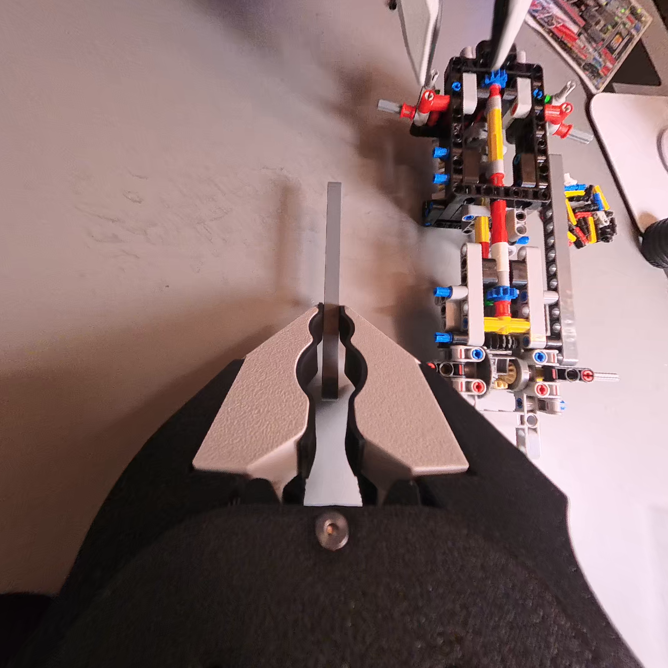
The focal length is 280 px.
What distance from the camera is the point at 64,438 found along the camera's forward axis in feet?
0.42

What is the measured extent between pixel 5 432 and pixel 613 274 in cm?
40.7

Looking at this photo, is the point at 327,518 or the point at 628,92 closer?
the point at 327,518

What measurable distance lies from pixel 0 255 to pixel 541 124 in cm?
29.1

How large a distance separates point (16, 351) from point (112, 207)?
84 mm

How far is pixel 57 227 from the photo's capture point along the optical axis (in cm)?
14.3

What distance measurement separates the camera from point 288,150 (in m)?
0.18

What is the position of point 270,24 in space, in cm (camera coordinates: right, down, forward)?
(-4.5, -22.2, 20.1)

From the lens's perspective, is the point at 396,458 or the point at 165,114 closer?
the point at 396,458

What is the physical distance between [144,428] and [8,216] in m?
0.12

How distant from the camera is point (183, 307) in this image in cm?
15.0

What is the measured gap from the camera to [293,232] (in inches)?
6.87

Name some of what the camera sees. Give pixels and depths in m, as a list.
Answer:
- long grey beam (332,249): 0.147 m

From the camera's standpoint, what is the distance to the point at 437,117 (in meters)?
0.17

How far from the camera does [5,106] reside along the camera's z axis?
14.8cm

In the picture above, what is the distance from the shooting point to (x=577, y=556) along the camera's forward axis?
177 millimetres

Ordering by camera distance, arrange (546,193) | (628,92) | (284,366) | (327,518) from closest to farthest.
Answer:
1. (327,518)
2. (284,366)
3. (546,193)
4. (628,92)

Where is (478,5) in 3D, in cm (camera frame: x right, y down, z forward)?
(13.6, -31.0, 26.5)
